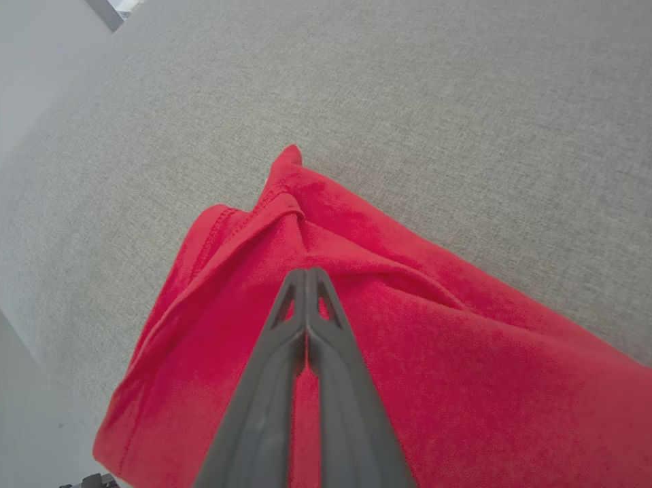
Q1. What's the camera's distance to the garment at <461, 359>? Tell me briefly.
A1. Estimated at 12.4 cm.

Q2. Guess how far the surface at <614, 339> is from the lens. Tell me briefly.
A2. Roughly 12.3 cm.

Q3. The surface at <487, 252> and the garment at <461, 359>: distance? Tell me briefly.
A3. Roughly 5.3 cm in a straight line.

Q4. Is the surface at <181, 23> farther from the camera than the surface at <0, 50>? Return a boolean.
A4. False

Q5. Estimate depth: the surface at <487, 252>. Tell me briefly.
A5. It's about 15.2 cm away.

